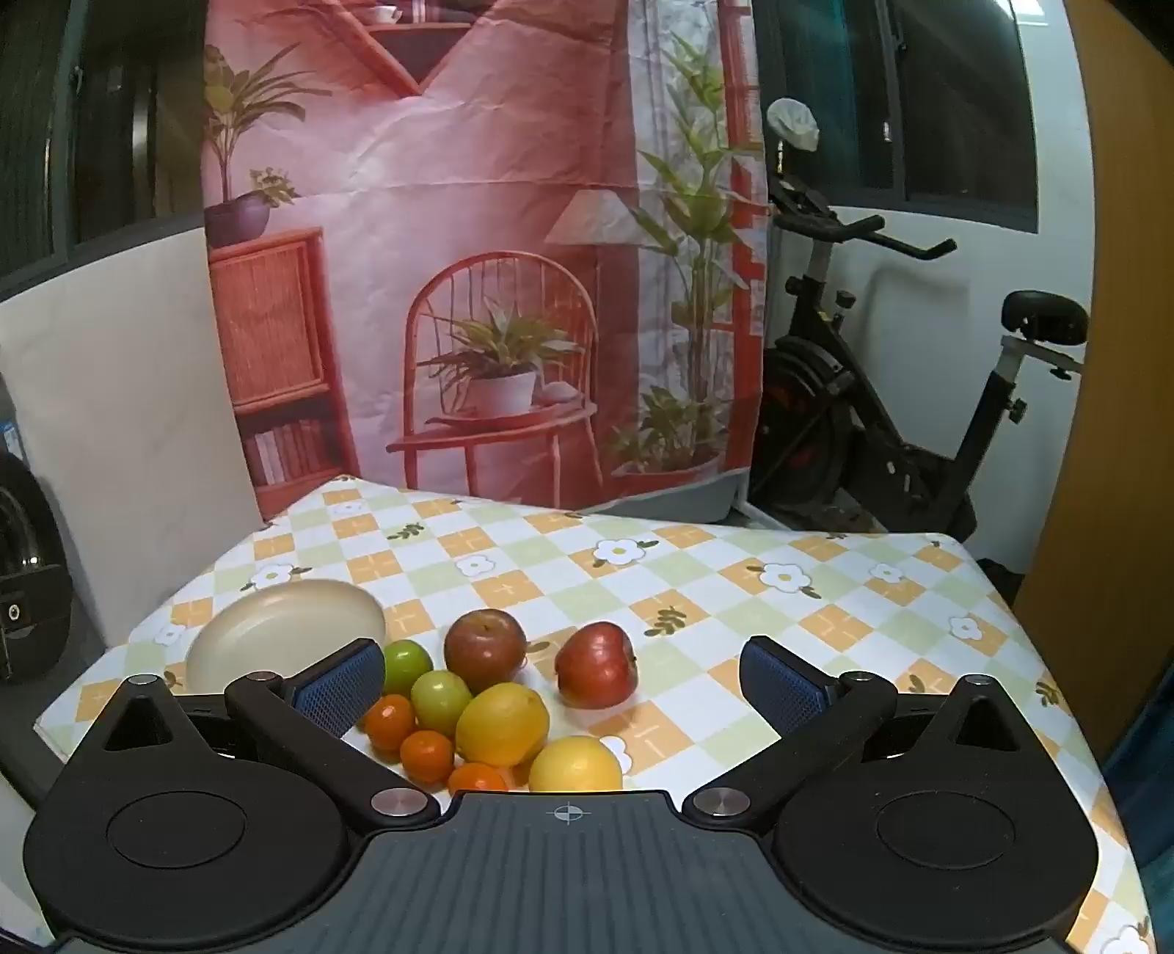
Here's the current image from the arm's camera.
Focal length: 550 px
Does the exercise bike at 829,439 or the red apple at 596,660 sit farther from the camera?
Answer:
the exercise bike
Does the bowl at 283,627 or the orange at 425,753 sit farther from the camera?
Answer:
the bowl
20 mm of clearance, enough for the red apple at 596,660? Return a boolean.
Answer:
false
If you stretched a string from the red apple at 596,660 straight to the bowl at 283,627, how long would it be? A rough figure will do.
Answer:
about 31 cm
